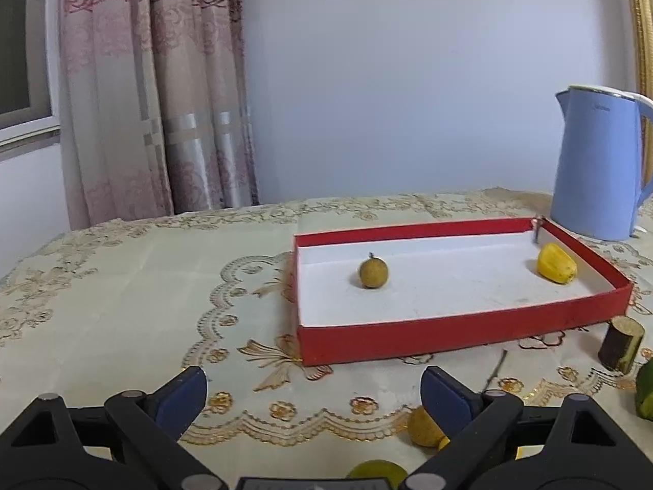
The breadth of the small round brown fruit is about 30 mm.
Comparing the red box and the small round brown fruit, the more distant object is the small round brown fruit.
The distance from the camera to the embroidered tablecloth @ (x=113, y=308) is 370 mm.
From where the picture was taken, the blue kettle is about 426 mm away.
